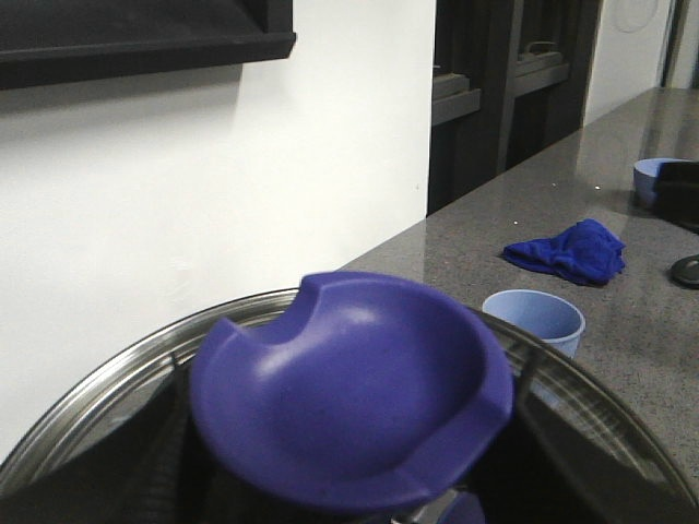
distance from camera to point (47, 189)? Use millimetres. 427
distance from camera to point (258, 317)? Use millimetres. 195
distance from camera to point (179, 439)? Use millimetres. 83
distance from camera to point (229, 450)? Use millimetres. 83
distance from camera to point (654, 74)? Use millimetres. 2228
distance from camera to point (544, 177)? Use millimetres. 1144
